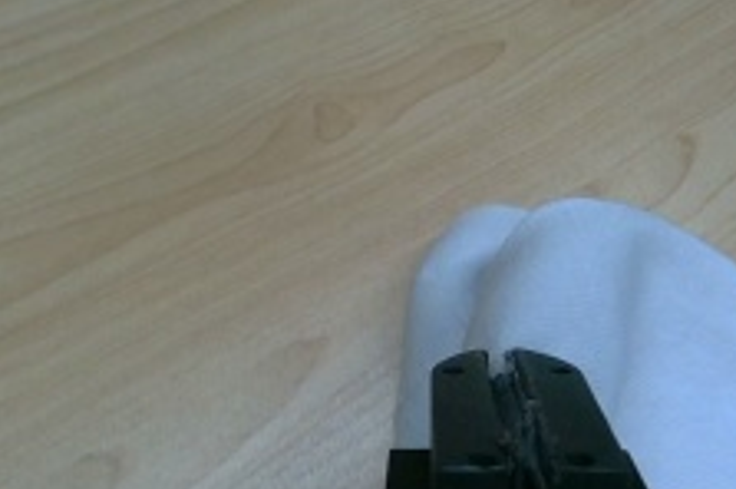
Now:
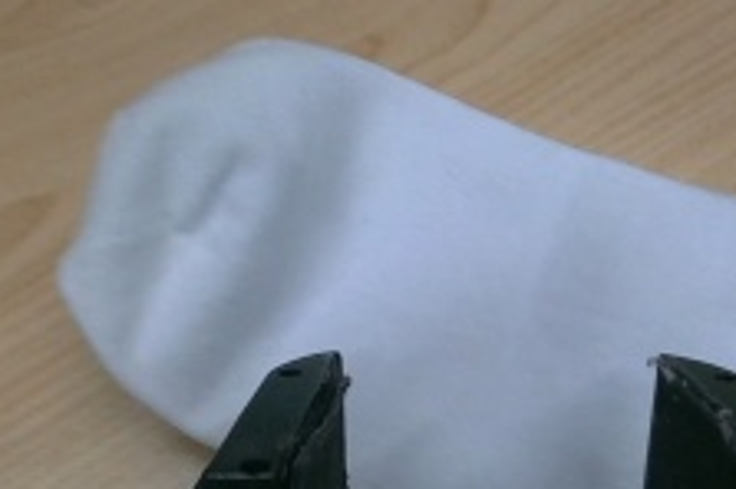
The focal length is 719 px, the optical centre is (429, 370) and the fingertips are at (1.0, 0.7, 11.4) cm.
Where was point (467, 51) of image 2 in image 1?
[679, 204]
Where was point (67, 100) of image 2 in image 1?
[322, 240]
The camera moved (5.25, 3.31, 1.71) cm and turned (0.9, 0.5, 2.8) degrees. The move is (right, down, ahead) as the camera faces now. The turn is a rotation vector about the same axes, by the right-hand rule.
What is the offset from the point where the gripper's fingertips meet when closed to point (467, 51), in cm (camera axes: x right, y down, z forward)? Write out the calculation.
Same point in image 1: (679, 204)
Lens distortion: small
With the camera's turn undone = (679, 204) rotated by (-0.9, -0.5, -2.8) degrees = (663, 205)
Disparity in x = 663 - 467 = 196 px
Pixels from centre = 663 - 429 = 234 px
Depth = (focal length * move right - pixels from centre * move ahead) / disparity = (719 * 5.25 - 234 * 1.71) / 196 = (3774.75 - 400.14) / 196 = 3374.61 / 196 = 17.2 cm
Right of the camera = (x - centre x) * depth / focal length = (467 - 429) * 17.2 / 719 = 0.9 cm
Down from the camera = (y - centre y) * depth / focal length = (51 - 370) * 17.2 / 719 = -7.6 cm
Offset = (right, down, depth) - fingertips = (0.9, -7.6, 17.2) - (1.0, 0.7, 11.4) = (-0.1, -8.3, 5.8) cm
If I closed now, would that point be between the fingertips? no
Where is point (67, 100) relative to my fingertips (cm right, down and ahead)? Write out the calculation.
Same point in image 1: (322, 240)
Lens distortion: small
With the camera's turn undone = (322, 240) rotated by (-0.9, -0.5, -2.8) degrees = (310, 257)
Disparity in x = 310 - 67 = 243 px
Pixels from centre = 310 - 429 = -119 px
Depth = (focal length * move right - pixels from centre * move ahead) / disparity = (719 * 5.25 - (-119) * 1.71) / 243 = (3774.75 - (-203.49)) / 243 = 3978.24 / 243 = 16.4 cm
Right of the camera = (x - centre x) * depth / focal length = (67 - 429) * 16.4 / 719 = -8.3 cm
Down from the camera = (y - centre y) * depth / focal length = (100 - 370) * 16.4 / 719 = -6.2 cm
Offset = (right, down, depth) - fingertips = (-8.3, -6.2, 16.4) - (1.0, 0.7, 11.4) = (-9.3, -6.9, 5.0) cm
If I closed now, would that point be between the fingertips? no
